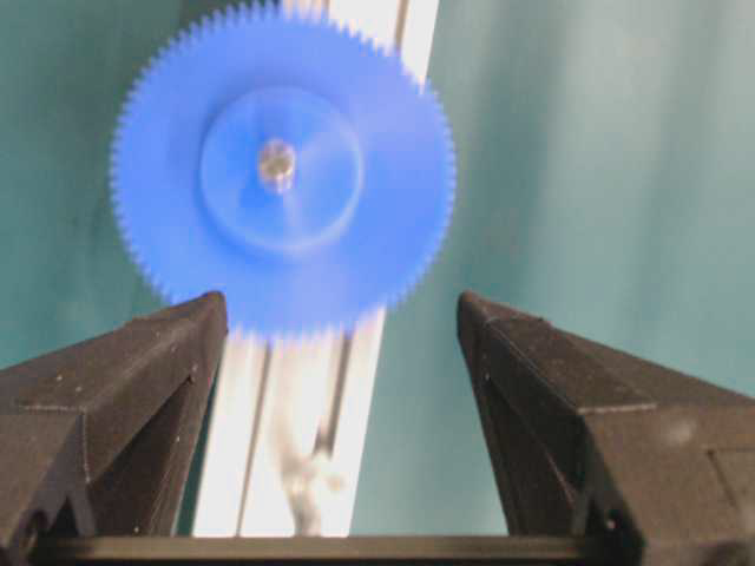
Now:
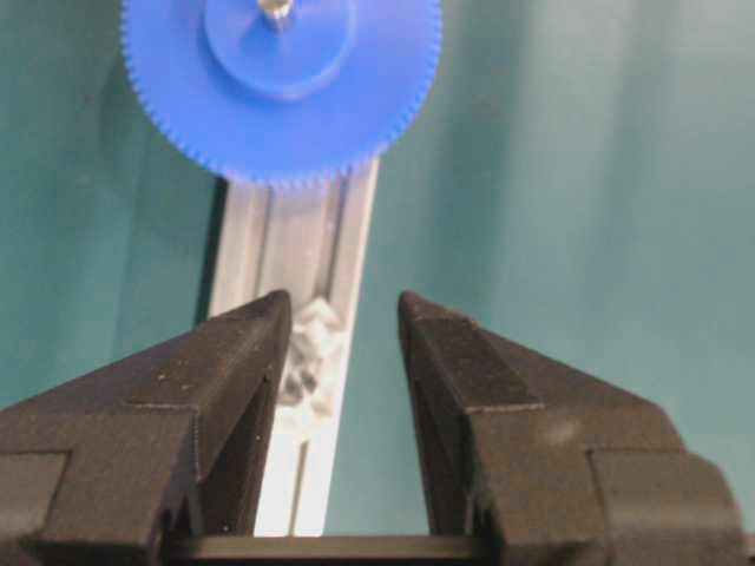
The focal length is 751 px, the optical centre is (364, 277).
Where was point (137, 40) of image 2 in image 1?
[127, 191]
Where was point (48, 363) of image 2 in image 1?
hidden
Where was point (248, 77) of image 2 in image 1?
[247, 235]
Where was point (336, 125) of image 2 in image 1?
[345, 282]
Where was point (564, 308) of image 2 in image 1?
hidden
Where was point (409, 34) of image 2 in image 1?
[427, 185]
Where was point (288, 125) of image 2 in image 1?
[292, 282]
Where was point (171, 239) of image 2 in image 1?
hidden
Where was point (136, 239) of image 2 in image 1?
hidden
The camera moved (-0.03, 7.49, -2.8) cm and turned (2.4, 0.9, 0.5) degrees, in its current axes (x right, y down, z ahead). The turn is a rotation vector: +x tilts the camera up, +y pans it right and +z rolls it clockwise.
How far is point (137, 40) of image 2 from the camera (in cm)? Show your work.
Match in image 1: (127, 191)
Lens distortion: small
Corrected for the turn = (127, 191) rotated by (-2.4, -0.9, -0.5) degrees = (114, 225)
Disparity in y = 225 - 40 = 185 px
Pixels from centre = 225 - 277 = -52 px
Depth = (focal length · move down - pixels from centre · move ahead) / disparity = (751 · 7.49 - (-52) · (-2.8)) / 185 = (5624.99 - 145.6) / 185 = 5479.39 / 185 = 29.6 cm
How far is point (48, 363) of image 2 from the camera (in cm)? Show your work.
Match in image 1: hidden, so can't triangulate
Estimated depth ≈ 33.0 cm
